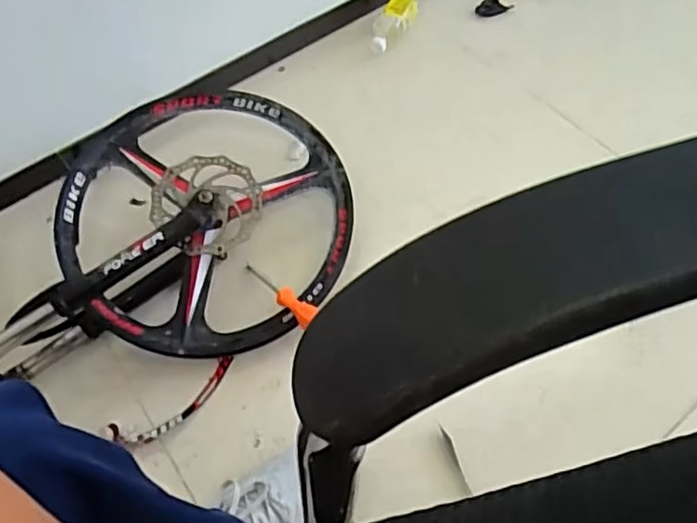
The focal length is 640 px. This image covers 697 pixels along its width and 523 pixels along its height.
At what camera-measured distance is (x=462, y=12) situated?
1.26 m

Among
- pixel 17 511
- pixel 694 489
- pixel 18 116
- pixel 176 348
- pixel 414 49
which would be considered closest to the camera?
pixel 17 511

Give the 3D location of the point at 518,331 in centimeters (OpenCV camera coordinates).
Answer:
(4.4, 1.8, 16.5)

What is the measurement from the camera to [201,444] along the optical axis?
84.2cm

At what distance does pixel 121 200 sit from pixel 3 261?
22.3cm

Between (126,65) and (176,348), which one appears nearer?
(176,348)

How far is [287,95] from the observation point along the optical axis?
1.25 meters

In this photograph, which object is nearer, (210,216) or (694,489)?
(694,489)

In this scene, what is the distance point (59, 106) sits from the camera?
1.02 m

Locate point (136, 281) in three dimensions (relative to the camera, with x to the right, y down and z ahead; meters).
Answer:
(-0.306, 0.026, 0.953)

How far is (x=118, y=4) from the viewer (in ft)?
2.99

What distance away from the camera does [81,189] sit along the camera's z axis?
3.069ft

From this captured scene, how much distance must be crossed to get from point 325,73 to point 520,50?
40.7cm

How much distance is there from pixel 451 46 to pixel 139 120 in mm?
628

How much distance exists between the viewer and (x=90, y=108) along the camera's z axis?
1.05 metres

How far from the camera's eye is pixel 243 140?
112.4 centimetres

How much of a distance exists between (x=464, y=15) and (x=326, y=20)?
0.930ft

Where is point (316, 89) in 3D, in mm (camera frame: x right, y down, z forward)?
(-63, -341, 1243)

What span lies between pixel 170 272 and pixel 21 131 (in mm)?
337

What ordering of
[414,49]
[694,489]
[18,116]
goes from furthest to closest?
[414,49] > [18,116] > [694,489]

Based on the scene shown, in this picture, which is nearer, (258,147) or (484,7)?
(258,147)

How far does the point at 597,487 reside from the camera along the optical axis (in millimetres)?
332

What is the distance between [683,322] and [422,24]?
745 millimetres
